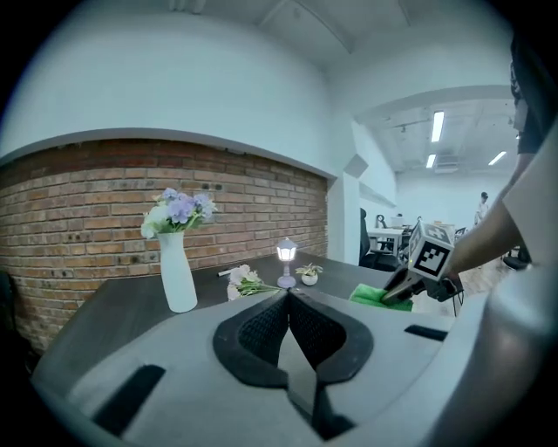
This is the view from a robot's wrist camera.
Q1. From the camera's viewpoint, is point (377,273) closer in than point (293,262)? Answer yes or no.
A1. yes

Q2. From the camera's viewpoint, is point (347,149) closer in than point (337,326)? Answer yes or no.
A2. no

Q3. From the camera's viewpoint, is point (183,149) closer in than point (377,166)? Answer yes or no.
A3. yes

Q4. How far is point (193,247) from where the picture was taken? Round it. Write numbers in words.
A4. sixty-one centimetres

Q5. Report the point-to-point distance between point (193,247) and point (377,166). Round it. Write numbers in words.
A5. three hundred seven centimetres

